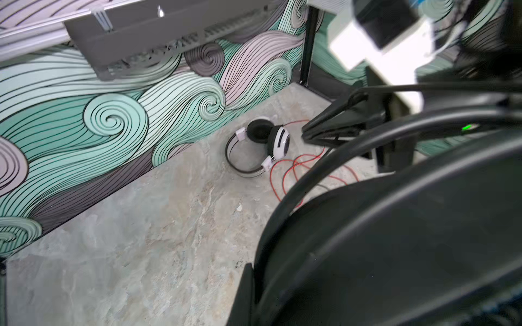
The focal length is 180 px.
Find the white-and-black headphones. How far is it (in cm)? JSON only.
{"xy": [263, 132], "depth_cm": 61.7}
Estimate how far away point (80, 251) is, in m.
0.492
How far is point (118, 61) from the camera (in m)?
0.324
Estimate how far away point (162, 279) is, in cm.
44.3
